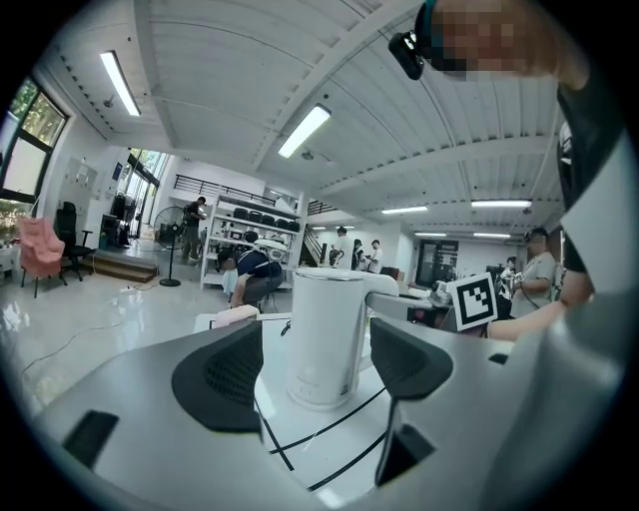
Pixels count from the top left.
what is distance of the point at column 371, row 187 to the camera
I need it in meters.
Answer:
3.287 meters
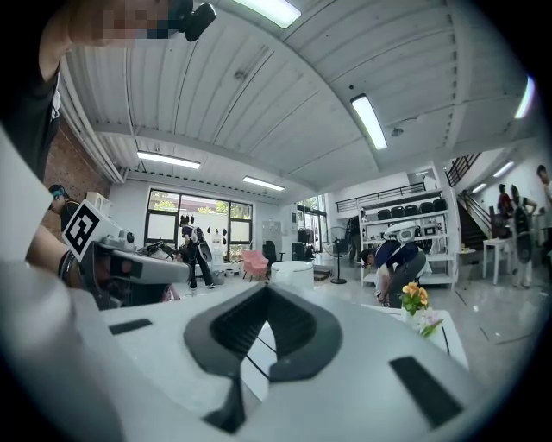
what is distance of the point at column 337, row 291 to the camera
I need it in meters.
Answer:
2.318 meters
